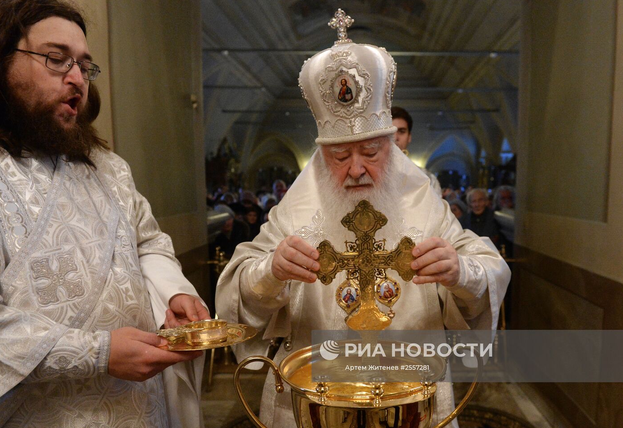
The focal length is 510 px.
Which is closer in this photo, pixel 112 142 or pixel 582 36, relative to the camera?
pixel 112 142

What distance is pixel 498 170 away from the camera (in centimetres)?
477

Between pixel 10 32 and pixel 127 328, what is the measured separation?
870mm

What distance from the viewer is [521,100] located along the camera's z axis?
471 cm

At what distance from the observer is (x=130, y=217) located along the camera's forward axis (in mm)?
1661

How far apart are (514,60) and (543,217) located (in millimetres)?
1550

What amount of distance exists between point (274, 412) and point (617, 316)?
221 centimetres

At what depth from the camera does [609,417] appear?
2.94 meters

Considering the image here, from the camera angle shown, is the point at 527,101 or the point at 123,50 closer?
the point at 123,50

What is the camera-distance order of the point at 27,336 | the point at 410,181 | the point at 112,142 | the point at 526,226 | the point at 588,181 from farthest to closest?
the point at 526,226
the point at 588,181
the point at 112,142
the point at 410,181
the point at 27,336

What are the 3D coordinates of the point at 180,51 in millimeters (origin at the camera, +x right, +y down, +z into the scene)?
(-1110, -1373, 4281)

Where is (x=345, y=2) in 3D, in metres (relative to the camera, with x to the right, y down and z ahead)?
(0.33, -2.05, 4.90)

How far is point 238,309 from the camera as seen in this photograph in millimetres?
1735

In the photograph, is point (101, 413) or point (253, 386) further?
point (253, 386)

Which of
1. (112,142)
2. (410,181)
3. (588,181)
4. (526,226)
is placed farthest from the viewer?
(526,226)

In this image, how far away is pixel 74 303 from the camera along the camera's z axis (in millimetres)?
1376

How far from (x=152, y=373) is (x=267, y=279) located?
1.41 feet

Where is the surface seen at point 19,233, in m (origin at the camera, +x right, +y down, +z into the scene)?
(-0.77, 0.05, 1.34)

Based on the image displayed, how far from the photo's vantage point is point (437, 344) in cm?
167

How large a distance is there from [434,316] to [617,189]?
1.82 m

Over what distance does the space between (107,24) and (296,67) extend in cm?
226

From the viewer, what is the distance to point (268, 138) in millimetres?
4629

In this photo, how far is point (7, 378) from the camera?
119 centimetres
